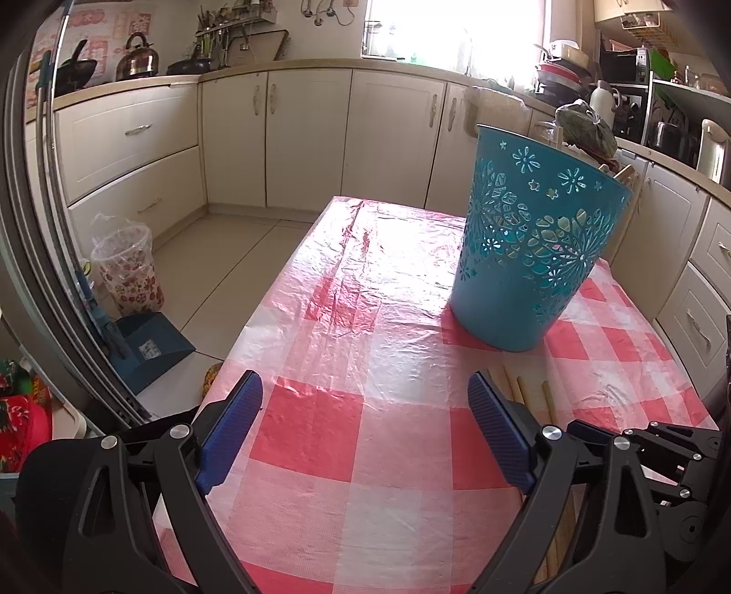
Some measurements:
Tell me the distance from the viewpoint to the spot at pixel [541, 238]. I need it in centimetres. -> approximately 14.7 cm
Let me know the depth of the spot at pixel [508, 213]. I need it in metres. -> approximately 0.156 m
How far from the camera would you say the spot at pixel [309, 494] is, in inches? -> approximately 4.4 in
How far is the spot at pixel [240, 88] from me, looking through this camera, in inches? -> approximately 35.5 in
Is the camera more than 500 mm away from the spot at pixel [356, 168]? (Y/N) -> Y
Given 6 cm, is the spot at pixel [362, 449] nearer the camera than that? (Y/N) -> N
